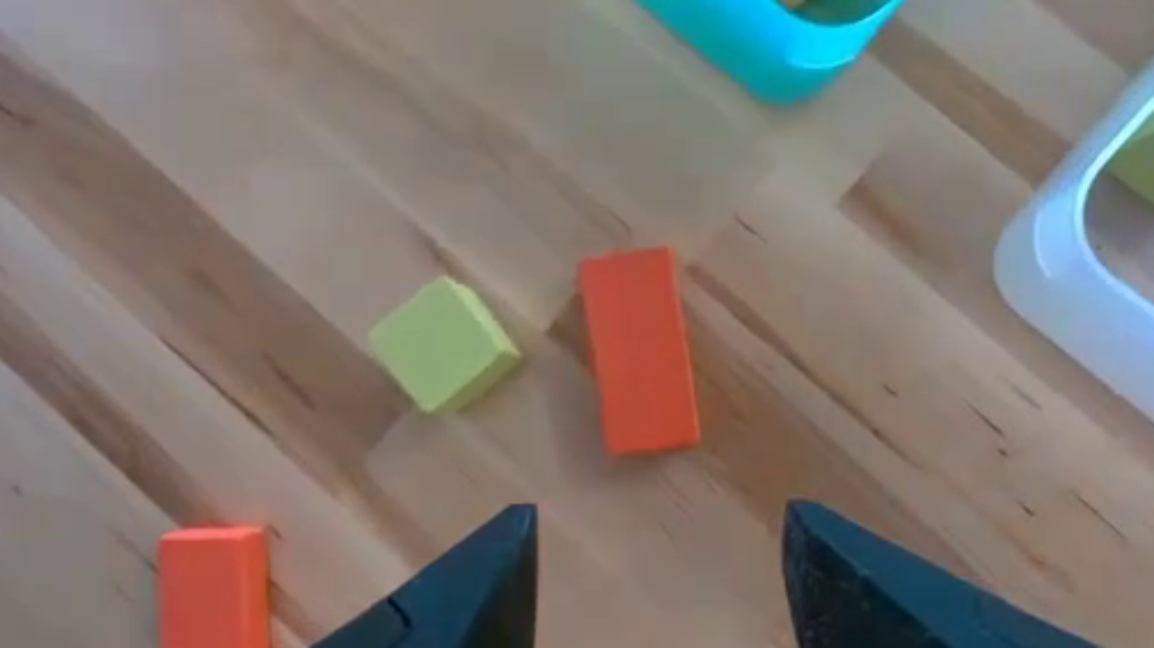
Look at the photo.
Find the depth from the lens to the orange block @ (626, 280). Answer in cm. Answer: 22.7 cm
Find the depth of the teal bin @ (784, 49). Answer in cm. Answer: 18.4 cm
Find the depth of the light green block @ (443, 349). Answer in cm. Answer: 21.6 cm
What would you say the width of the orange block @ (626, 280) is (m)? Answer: 0.029 m
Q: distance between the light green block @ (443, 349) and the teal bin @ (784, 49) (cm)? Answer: 12.1 cm
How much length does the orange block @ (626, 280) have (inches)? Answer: 2.4 in
